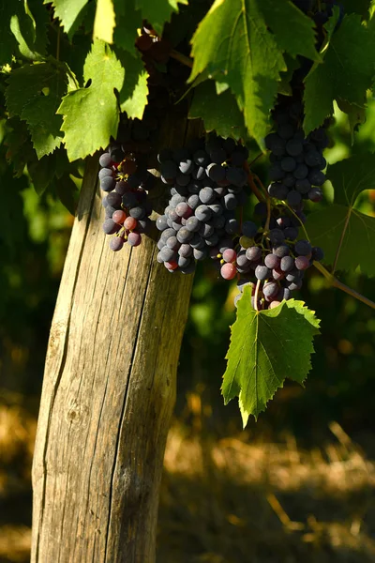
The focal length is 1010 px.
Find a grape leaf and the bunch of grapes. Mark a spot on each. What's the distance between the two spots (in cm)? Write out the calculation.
Grape leaf: at (267, 352), depth ~ 101.4 cm
Bunch of grapes: at (201, 201), depth ~ 100.6 cm
Difference across the image ~ 16.5 cm
Depth difference = 101.4 - 100.6 = 0.8 cm
Total distance = sqrt(difference across the image**2 + depth difference**2) = sqrt(16.5**2 + 0.8**2) = 16.5 cm
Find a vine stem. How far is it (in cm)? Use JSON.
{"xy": [341, 241], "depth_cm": 114.1}
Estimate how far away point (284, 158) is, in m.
0.988
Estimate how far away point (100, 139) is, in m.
0.964
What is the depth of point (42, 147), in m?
1.024
